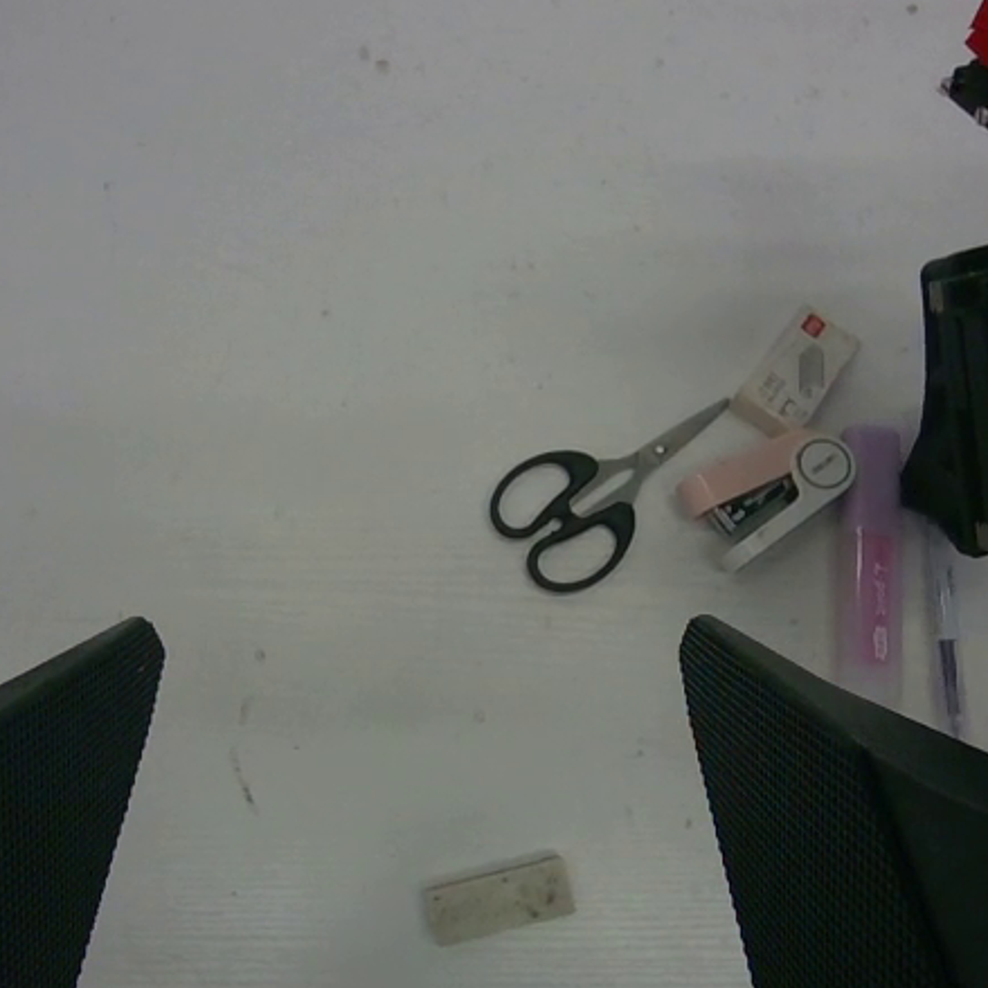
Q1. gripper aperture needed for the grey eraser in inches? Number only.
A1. 0.9

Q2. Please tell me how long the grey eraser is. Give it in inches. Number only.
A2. 2.2

